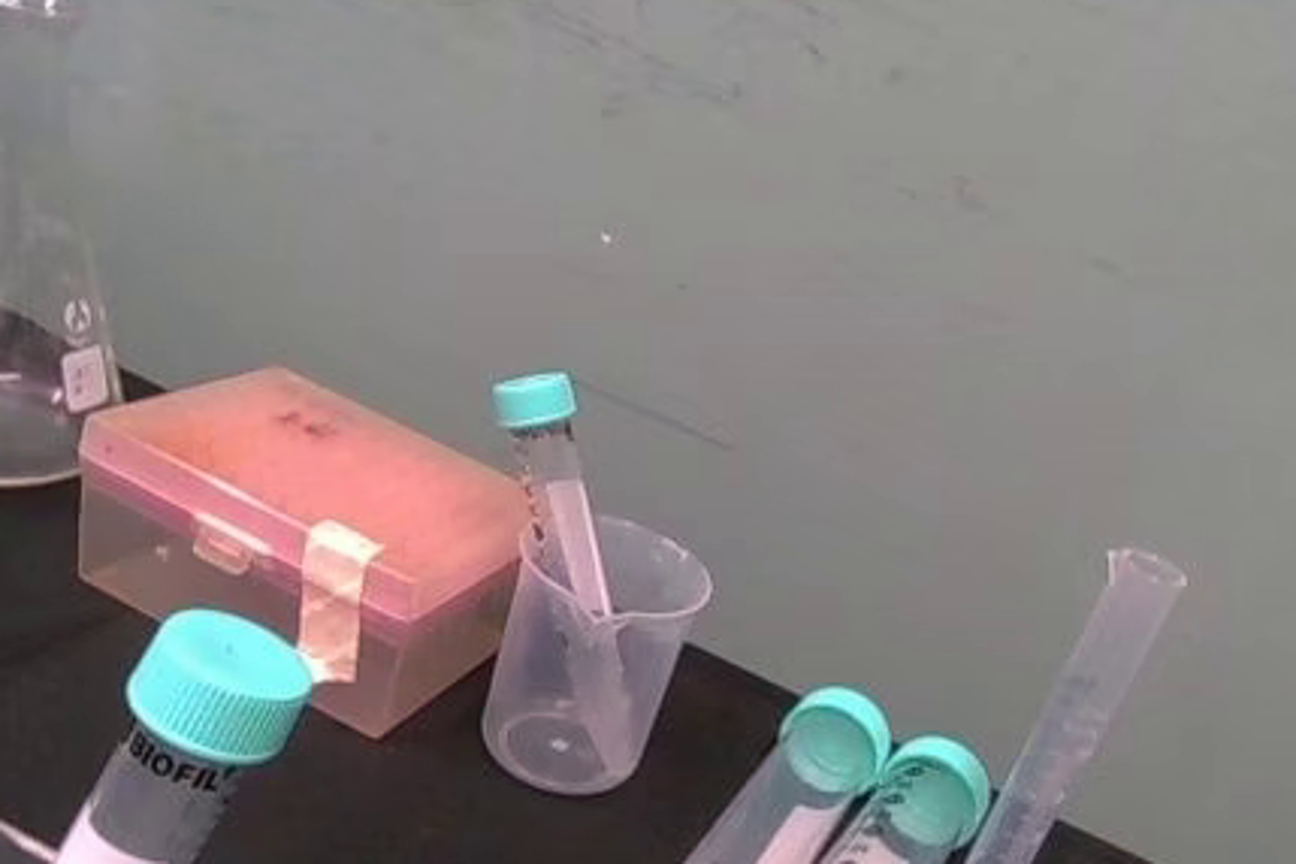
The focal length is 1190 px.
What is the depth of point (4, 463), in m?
0.38
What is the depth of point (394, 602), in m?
0.32
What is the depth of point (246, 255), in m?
0.78
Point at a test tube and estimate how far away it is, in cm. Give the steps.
Pixel: (756, 853)
Endpoints: (736, 797), (817, 855)
Apparent span = √((817 − 736)² + (855 − 797)²) = 100 px
Real span ≈ 3.1 cm
Depth = focal length × real span / apparent span = 1190 × 3.1 / 100 = 36.9 cm
